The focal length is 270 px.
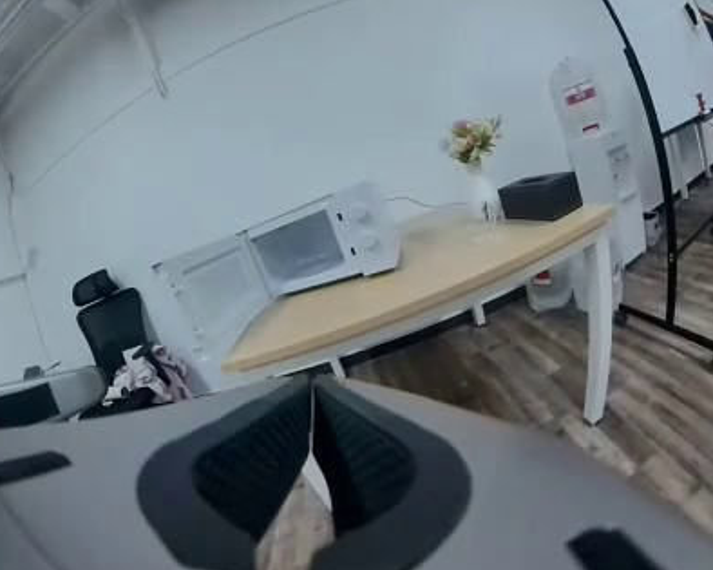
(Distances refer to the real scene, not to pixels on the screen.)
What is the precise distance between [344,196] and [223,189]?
1.059 metres

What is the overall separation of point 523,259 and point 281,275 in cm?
69.6

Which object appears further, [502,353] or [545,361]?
[502,353]

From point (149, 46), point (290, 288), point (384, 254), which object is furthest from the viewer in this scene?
point (149, 46)

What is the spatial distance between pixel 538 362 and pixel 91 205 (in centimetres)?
282.7

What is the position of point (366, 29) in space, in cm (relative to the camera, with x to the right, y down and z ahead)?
(11.7, -149.5, 121.0)

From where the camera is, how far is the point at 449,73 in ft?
4.351

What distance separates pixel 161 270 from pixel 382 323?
18.70 inches

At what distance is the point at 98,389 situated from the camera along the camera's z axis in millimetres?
129

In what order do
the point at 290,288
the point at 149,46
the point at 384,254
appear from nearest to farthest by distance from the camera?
the point at 384,254 < the point at 290,288 < the point at 149,46

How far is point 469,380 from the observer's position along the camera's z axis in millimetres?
1306

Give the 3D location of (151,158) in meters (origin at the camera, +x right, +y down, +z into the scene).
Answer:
(-1.264, -0.763, 1.273)

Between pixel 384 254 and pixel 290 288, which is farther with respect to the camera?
pixel 290 288

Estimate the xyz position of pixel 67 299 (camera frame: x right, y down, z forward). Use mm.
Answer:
(-2224, 209, 1447)

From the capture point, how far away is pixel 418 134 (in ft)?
4.635

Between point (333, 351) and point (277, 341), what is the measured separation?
0.126 meters

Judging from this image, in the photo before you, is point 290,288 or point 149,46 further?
point 149,46

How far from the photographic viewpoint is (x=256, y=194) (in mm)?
1410

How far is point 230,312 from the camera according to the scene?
0.676m

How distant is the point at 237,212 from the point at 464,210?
47.07 inches

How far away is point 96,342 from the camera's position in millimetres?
1379

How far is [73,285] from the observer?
142.7cm

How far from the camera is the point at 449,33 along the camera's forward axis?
1.252 m
